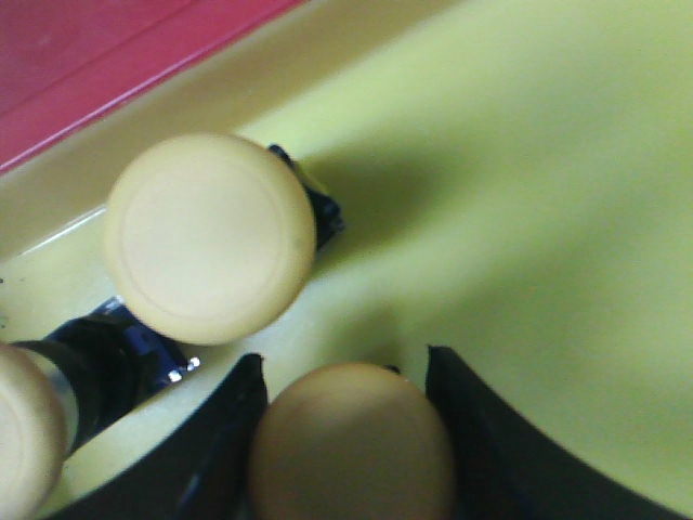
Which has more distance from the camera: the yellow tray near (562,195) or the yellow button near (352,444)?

yellow tray

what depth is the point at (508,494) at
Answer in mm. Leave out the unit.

67

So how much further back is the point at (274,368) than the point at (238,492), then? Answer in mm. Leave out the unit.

83

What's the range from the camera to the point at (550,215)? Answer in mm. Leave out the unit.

166

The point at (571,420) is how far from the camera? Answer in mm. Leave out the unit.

166

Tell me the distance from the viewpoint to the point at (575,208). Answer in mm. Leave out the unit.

166

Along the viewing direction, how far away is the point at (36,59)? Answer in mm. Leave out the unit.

176

